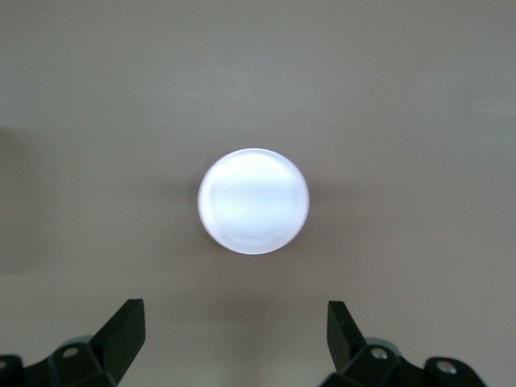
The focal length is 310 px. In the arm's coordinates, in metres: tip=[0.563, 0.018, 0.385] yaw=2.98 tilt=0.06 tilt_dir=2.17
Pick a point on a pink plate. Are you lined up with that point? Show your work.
Pink plate: pixel (254, 202)
Spot straight below the gripper: (242, 194)
Error right in the picture ≈ 0.021 m
Error up in the picture ≈ -0.014 m
Picture right, in the arm's axes = (cos(yaw), sin(yaw)) = (cos(2.98), sin(2.98)) = (-0.987, 0.161)
Picture up, in the arm's axes = (-sin(yaw), cos(yaw)) = (-0.161, -0.987)
Move = error right × picture right + error up × picture up = 0.021 × (-0.987, 0.161) + (-0.014) × (-0.161, -0.987) = (-0.018, 0.017) m
Target = tip + move = (0.563, 0.018) + (-0.018, 0.017) = (0.545, 0.035) m
Distance to move = √((-0.018)² + 0.017²) = 0.025 m
Lined up (within 0.02 m)? 0.025 ≥ 0.02, so no
